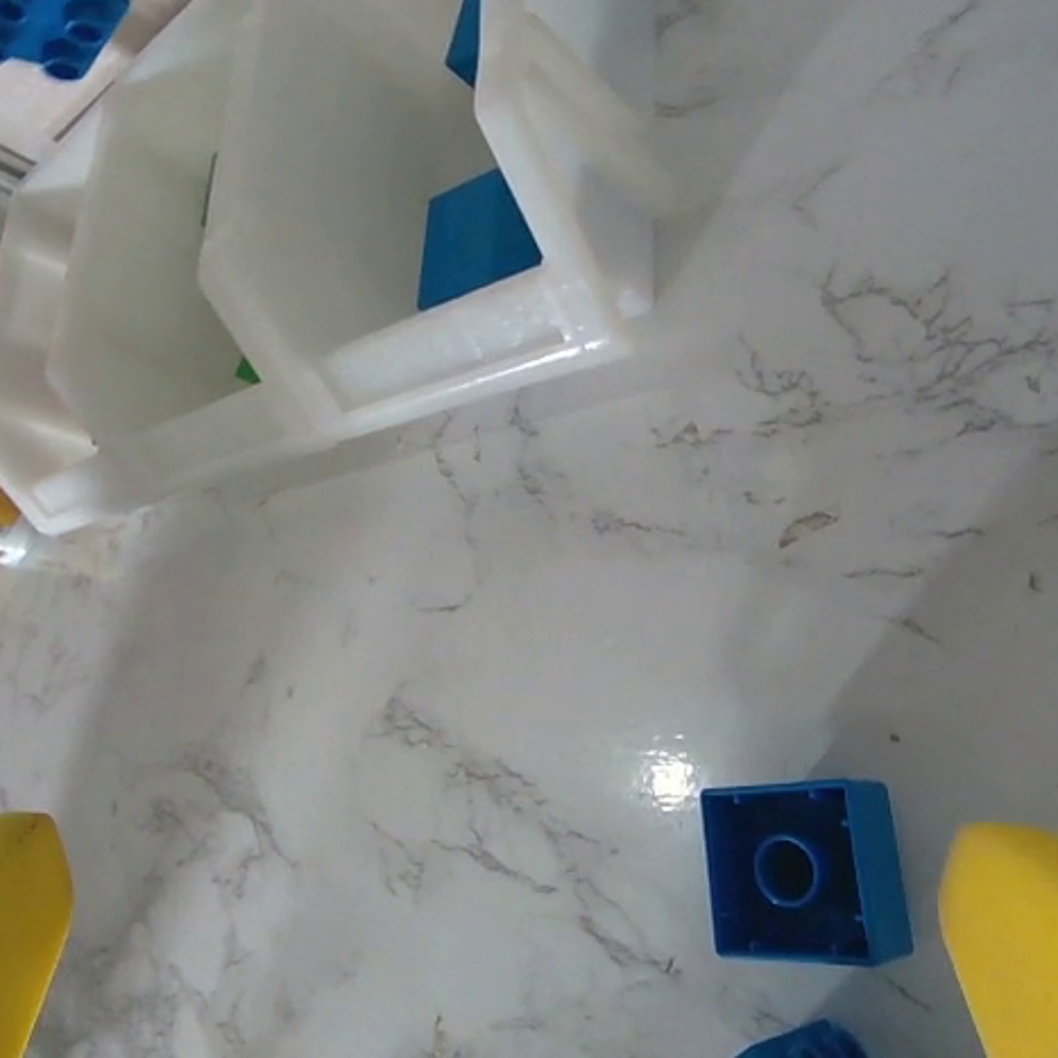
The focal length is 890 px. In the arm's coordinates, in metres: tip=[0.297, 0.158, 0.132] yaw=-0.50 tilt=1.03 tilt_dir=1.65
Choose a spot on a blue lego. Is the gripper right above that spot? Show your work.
Blue lego: at (805, 877)
Spot straight below the gripper: (876, 870)
Gap right in the picture ≈ -0.014 m
Gap up in the picture ≈ -0.001 m
Picture right, in the arm's axes = (cos(yaw), sin(yaw)) = (cos(-0.50), sin(-0.50)) = (0.878, -0.479)
Picture up, in the arm's axes = (-sin(yaw), cos(yaw)) = (0.479, 0.878)
Move = gap right × picture right + gap up × picture up = -0.014 × (0.878, -0.479) + (-0.001) × (0.479, 0.878) = (-0.013, 0.006) m
Goal = tip + move = (0.297, 0.158) + (-0.013, 0.006) = (0.284, 0.164) m
Length of the move = √((-0.013)² + 0.006²) = 0.014 m
Lined up (within 0.02 m)? 0.014 < 0.02, so yes
